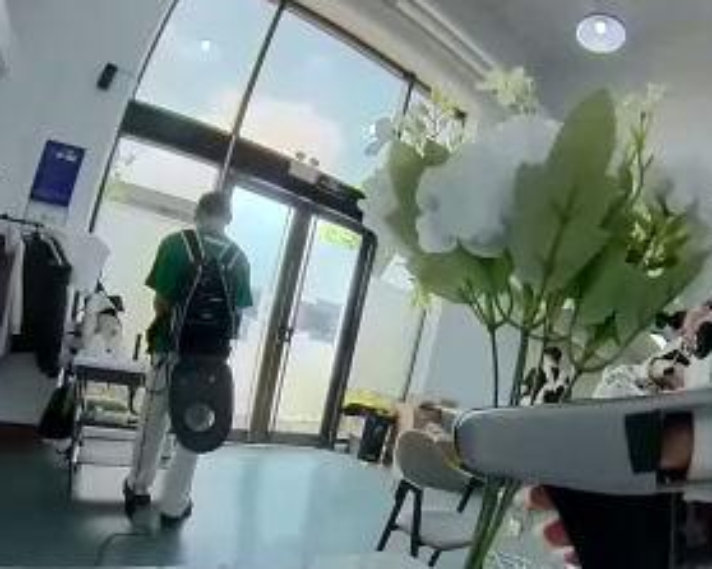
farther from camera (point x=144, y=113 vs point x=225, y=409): point x=144, y=113
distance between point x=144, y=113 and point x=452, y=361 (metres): 3.74
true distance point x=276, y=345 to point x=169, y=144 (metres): 1.92
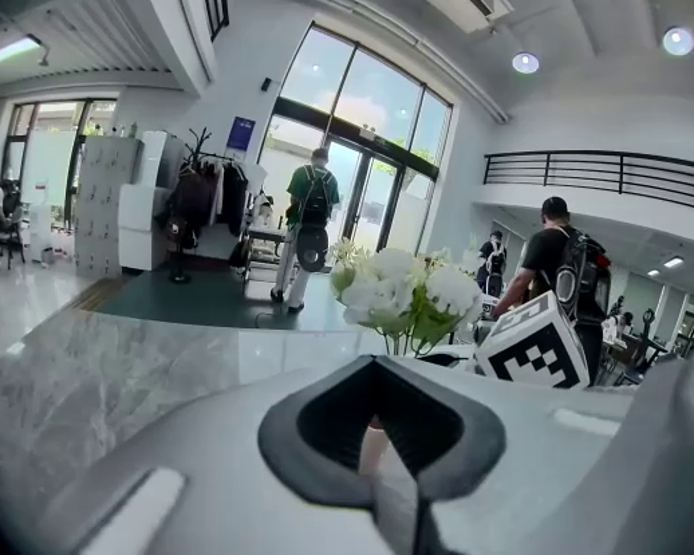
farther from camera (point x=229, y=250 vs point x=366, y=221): point x=366, y=221
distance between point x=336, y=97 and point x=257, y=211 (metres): 2.28
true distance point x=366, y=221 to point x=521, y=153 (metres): 3.62
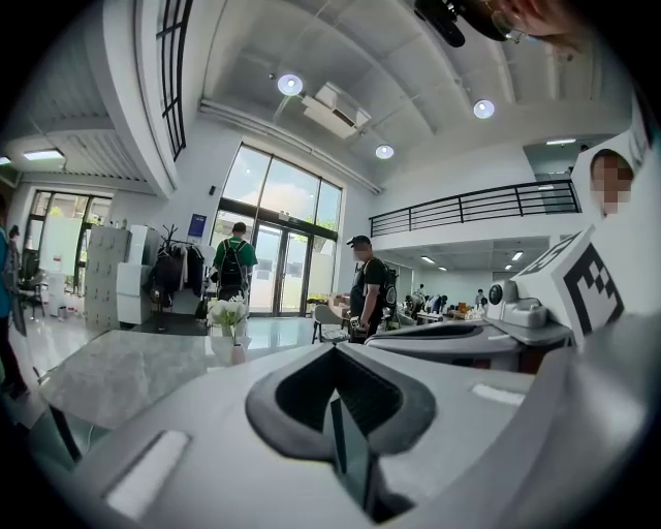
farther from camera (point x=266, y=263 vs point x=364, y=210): point x=364, y=210
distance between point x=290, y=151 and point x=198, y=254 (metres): 3.43
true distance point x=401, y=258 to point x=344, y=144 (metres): 4.67
